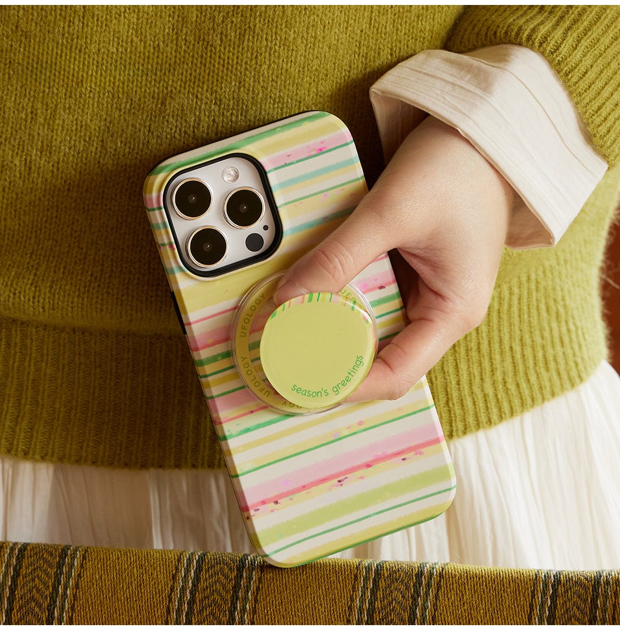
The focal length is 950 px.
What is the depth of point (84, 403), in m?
0.39
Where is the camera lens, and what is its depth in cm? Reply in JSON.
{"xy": [244, 208], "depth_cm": 34.0}
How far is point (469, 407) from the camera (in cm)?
39.7
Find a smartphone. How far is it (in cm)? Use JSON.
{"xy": [257, 426], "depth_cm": 34.1}
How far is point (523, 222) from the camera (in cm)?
36.7
